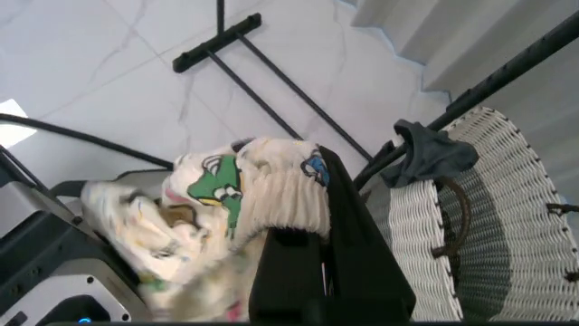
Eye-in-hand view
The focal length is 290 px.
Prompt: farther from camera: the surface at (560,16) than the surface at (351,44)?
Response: no

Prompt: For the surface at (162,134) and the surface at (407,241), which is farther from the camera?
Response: surface at (162,134)

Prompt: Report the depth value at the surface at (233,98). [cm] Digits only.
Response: 102.0

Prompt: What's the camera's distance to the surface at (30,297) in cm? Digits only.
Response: 31.0

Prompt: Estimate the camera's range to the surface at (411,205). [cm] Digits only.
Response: 55.8

